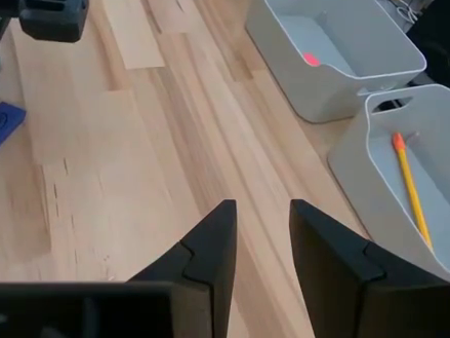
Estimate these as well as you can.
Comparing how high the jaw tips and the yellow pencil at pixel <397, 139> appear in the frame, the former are lower.
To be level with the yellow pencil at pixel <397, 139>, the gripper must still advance 27.2 centimeters.
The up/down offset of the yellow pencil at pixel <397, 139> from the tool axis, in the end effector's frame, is 6.2 centimeters down.
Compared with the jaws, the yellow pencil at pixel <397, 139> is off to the right.
